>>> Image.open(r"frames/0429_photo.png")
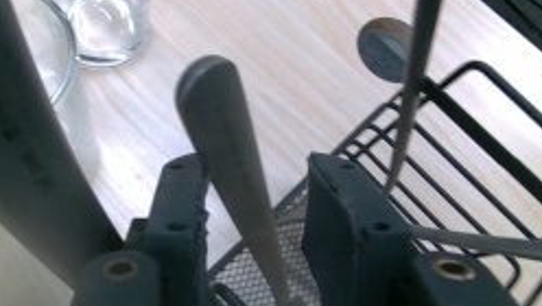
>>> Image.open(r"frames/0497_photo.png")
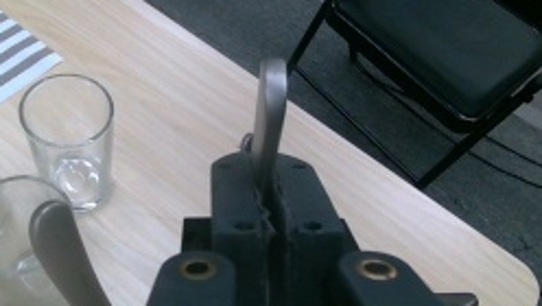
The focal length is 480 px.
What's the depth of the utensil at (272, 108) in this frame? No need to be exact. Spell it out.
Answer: nine centimetres
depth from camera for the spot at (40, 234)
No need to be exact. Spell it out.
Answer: sixteen centimetres
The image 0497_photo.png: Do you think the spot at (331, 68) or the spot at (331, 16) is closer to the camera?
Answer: the spot at (331, 16)
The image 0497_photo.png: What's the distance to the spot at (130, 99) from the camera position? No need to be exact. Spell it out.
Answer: forty-six centimetres
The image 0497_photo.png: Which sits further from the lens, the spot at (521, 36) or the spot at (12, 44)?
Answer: the spot at (521, 36)
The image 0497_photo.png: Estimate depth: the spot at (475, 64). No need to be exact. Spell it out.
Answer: one hundred one centimetres
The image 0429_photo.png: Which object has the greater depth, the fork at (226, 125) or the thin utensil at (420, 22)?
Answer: the thin utensil
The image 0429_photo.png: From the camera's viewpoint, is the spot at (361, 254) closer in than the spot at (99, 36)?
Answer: yes
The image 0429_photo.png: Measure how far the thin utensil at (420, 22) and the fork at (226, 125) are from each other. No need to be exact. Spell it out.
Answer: eight centimetres
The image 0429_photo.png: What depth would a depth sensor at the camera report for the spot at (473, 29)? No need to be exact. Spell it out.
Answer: thirty-five centimetres
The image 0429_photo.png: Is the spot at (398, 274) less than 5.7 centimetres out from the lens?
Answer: no
